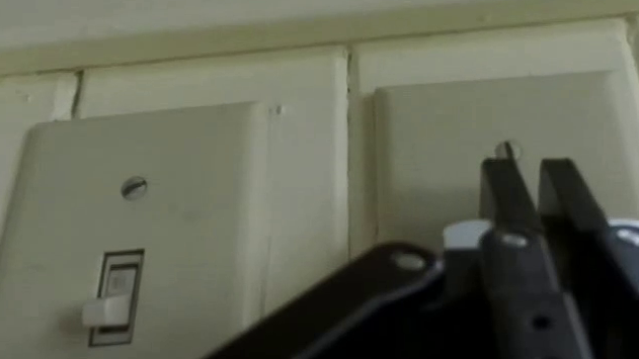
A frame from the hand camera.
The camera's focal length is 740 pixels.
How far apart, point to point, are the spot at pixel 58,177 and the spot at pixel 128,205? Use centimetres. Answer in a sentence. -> A straight line from the spot at pixel 58,177 to the spot at pixel 128,205 would be 2.4cm long.
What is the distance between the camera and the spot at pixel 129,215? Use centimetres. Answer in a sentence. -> The camera sees the spot at pixel 129,215 at a depth of 20.0cm.
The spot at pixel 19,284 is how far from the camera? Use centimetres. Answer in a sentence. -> From the lens, the spot at pixel 19,284 is about 19.8cm away.
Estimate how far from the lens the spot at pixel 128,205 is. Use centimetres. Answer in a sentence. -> The estimated depth of the spot at pixel 128,205 from the camera is 20.2cm.
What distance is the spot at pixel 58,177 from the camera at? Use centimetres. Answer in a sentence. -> The spot at pixel 58,177 appears at a camera distance of 21.1cm.
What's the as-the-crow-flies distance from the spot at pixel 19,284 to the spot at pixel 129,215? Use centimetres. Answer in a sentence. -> The straight-line distance between the spot at pixel 19,284 and the spot at pixel 129,215 is 3.1cm.
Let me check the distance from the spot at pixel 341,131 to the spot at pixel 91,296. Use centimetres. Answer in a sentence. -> The direct distance between the spot at pixel 341,131 and the spot at pixel 91,296 works out to 7.5cm.
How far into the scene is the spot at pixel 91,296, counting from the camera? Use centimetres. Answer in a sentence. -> The spot at pixel 91,296 sits 19.1cm from the camera.
